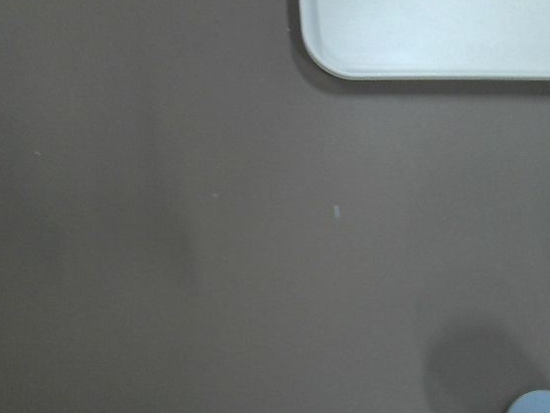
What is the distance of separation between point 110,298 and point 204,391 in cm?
8.2

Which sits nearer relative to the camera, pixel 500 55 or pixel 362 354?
pixel 362 354

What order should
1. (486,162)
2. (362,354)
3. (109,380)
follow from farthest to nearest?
(486,162)
(362,354)
(109,380)

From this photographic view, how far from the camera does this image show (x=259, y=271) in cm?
29.7

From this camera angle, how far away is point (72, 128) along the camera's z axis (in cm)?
29.8

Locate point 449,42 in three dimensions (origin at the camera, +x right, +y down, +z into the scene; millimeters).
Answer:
(126, -119, 337)

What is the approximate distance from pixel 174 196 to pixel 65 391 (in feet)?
0.441

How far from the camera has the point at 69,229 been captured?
28.8 centimetres

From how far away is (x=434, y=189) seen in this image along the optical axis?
0.320 m

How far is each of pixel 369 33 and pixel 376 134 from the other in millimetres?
73

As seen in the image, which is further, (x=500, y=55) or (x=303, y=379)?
(x=500, y=55)

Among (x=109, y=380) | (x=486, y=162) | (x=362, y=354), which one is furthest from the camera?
(x=486, y=162)

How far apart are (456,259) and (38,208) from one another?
0.275m

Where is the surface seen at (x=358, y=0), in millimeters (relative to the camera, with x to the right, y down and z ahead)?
(60, -147, 334)

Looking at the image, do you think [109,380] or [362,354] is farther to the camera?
[362,354]

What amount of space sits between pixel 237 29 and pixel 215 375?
23.0cm

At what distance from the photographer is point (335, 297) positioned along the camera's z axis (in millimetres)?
301

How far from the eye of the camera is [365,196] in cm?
31.4

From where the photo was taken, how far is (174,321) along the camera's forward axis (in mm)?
286

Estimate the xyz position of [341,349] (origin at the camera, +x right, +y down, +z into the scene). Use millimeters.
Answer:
(43, 93, 296)

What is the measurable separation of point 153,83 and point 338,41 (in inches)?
5.17

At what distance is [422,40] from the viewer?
334mm

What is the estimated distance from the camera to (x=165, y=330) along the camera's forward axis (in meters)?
0.285
